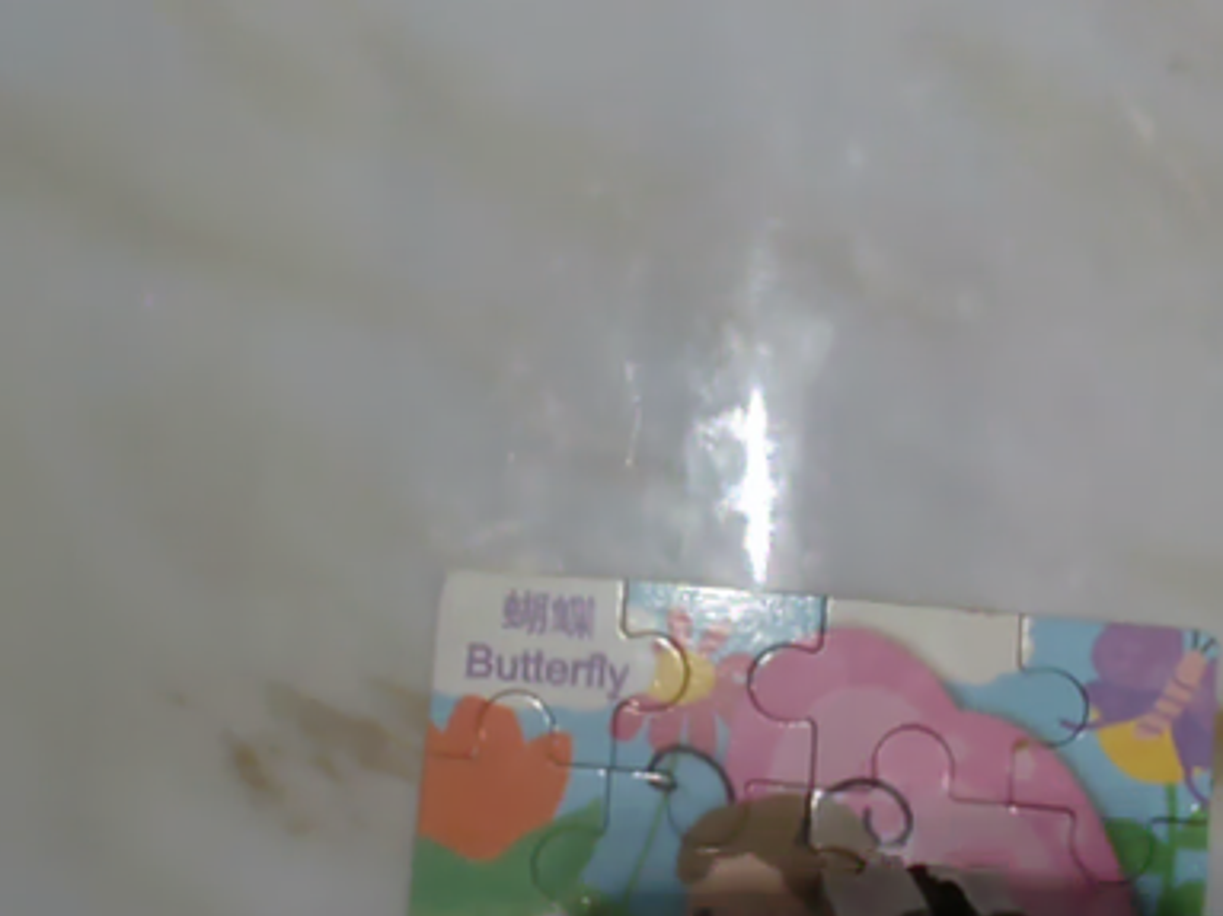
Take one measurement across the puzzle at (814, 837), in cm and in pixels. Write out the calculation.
True size ~ 12.0 cm
Endpoints: (421, 816), (1205, 858)
Apparent size = sqrt((1205 - 421)**2 + (858 - 816)**2) = 785 px
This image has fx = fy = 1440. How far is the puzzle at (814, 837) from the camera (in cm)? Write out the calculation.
Depth = focal length * true size / apparent size = 1440 * 12.0 / 785 = 22.0 cm
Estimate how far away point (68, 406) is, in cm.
23.1
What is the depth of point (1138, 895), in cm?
22.1
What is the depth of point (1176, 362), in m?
0.229
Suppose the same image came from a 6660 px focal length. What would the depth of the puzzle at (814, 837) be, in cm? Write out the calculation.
Depth = focal length * true size / apparent size = 6660 * 12.0 / 785 = 101.8 cm
